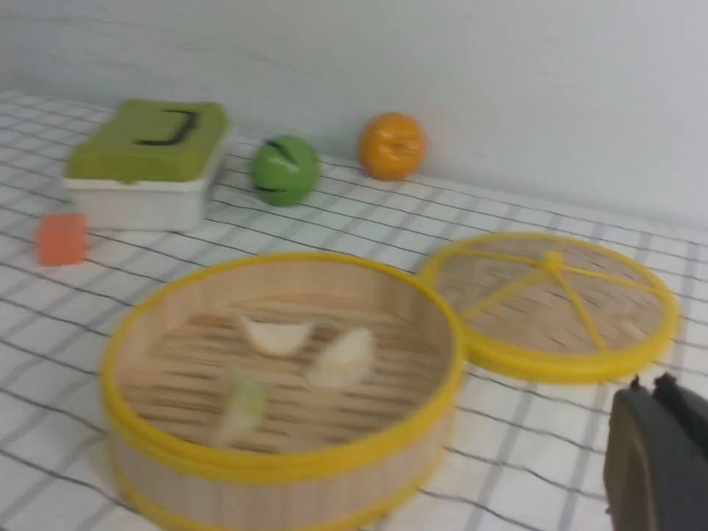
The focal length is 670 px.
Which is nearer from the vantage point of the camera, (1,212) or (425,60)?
(1,212)

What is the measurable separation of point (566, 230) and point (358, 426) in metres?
0.399

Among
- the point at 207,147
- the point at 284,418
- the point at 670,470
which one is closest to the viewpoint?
the point at 670,470

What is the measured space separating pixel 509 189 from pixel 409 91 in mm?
167

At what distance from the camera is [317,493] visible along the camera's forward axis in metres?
0.344

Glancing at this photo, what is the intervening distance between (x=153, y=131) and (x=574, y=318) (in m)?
0.444

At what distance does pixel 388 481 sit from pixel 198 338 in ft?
0.601

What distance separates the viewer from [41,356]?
0.499 m

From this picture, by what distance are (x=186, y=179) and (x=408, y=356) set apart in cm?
29.3

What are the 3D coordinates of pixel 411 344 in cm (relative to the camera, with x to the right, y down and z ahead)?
(4.2, 5.8, 48.3)

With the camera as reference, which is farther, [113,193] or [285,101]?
[285,101]

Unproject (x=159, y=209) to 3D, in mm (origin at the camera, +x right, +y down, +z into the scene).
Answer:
(-184, -53, 649)

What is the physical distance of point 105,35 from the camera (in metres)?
0.954

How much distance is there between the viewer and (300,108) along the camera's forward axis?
87.1cm

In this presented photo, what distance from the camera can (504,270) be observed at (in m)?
0.571

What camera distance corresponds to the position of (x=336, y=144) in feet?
2.860

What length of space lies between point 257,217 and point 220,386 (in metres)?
0.298

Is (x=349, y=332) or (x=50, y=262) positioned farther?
(x=50, y=262)

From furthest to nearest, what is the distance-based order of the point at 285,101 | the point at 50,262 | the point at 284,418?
1. the point at 285,101
2. the point at 50,262
3. the point at 284,418

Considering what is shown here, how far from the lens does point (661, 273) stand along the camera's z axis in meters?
0.635

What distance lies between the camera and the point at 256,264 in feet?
1.677

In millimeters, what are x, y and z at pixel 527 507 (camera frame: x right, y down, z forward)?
(102, 142, 388)

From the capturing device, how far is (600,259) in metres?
0.589
